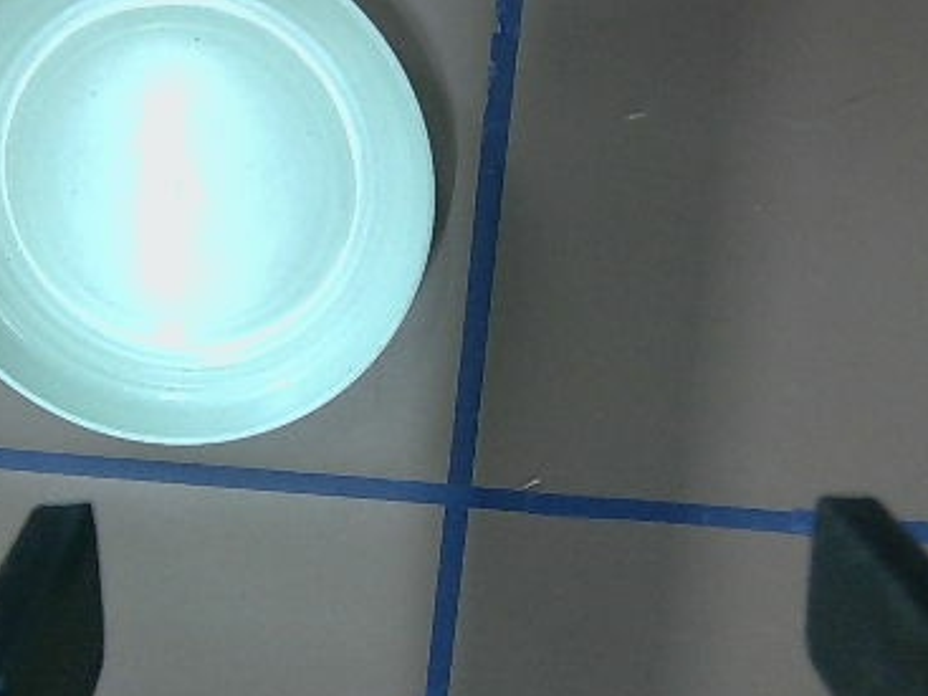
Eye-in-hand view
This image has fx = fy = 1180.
[request] Which ways, and how much each, should the gripper shift so its fingertips land on the plate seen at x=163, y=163?
(A) 95mm to the left, 6mm up, 292mm forward
(B) 95mm to the right, 6mm up, 292mm forward
[reply] (A)
